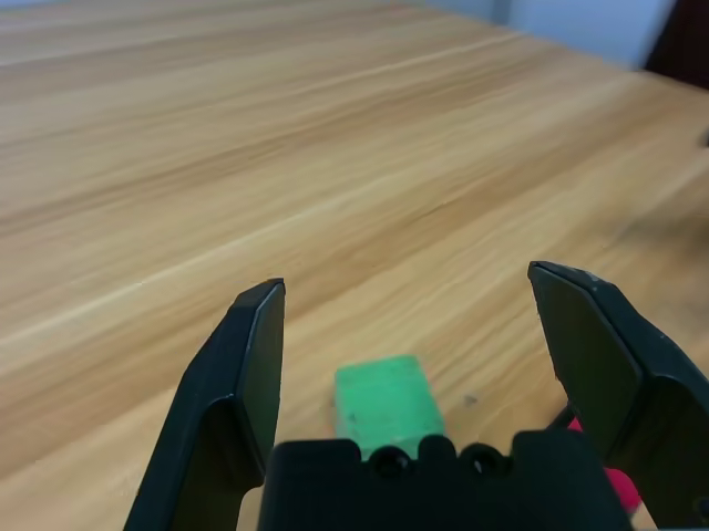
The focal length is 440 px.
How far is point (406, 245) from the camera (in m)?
0.317
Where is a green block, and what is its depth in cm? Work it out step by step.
Location: (384, 406)
Edge pixels: (336, 420), (434, 401)
Span in pixels = sqrt((434 - 336)**2 + (420 - 401)**2) = 100 px
Real span ~ 4.3 cm
Depth = focal length * real span / span in pixels = 440 * 4.3 / 100 = 18.9 cm
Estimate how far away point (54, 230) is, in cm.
31.4
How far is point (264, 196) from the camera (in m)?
0.353
